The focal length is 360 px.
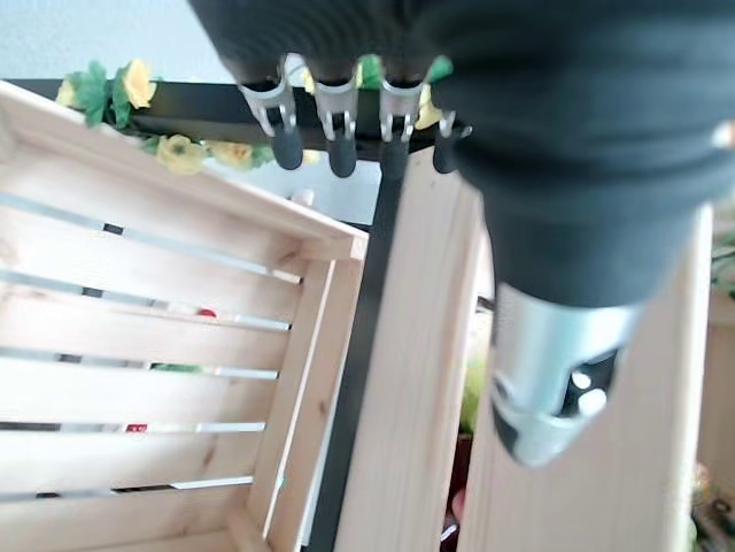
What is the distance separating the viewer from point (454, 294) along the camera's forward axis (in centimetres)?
15.1

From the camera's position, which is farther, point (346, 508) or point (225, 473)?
point (225, 473)

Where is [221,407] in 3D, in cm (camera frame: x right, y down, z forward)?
(-18.5, 13.3, 43.3)

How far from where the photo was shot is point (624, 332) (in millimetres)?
63

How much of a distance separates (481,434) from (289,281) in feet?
1.291

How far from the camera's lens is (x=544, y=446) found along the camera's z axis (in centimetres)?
8.1

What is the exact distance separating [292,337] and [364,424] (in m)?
0.314

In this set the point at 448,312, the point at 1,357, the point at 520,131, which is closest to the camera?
the point at 520,131

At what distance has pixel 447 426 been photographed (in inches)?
5.45

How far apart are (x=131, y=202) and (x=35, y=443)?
24.8cm

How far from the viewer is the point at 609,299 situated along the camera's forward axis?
0.057 metres

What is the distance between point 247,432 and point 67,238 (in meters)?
0.284

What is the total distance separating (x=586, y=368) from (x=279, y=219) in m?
0.390

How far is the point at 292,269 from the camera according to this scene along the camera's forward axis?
1.590ft

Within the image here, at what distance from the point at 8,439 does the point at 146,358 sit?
0.126 meters

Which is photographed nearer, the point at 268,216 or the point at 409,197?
the point at 409,197

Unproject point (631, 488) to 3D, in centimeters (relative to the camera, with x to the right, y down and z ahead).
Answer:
(6.7, 5.0, 9.4)

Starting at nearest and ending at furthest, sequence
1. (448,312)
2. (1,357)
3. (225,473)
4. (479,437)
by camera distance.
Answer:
(479,437), (448,312), (1,357), (225,473)

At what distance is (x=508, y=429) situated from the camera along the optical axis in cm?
8.3

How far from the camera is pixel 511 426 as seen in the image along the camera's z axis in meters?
0.081

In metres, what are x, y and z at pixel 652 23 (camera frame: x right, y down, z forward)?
(0.030, -0.030, 0.039)

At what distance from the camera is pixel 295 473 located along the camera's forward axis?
0.390 metres

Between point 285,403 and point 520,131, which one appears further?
point 285,403
